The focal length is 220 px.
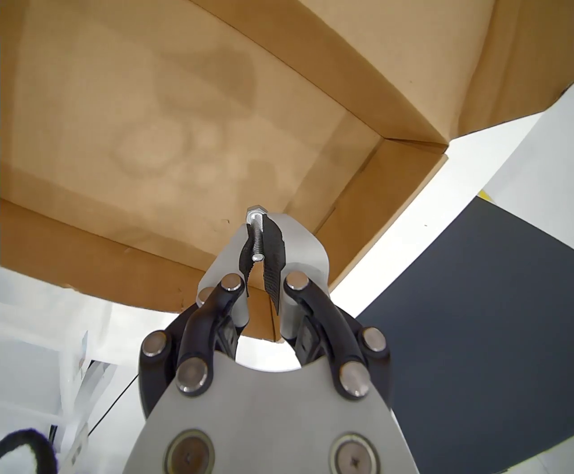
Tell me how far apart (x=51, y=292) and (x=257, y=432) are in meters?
0.315

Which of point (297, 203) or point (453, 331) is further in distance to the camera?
point (453, 331)

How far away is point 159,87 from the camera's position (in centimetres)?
14.7

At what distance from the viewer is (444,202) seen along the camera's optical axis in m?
0.221

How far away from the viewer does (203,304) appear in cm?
7.9

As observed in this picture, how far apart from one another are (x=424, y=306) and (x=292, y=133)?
76.2 centimetres

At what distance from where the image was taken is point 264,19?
0.348ft

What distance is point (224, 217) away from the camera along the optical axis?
203 millimetres

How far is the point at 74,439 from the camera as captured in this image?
0.355m

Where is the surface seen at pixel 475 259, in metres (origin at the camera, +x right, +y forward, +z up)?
(0.644, 0.641, -0.096)

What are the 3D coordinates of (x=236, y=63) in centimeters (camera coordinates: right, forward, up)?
(-2.6, 14.4, 11.4)

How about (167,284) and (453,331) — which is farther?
(453,331)

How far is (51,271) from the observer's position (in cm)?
15.5

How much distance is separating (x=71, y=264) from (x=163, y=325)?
15.4cm

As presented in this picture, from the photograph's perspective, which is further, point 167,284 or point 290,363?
point 290,363

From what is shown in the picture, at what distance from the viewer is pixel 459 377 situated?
1.683ft

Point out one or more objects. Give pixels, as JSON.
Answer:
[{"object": "small silver bolt", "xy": [255, 241]}]

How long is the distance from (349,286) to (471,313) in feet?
1.924
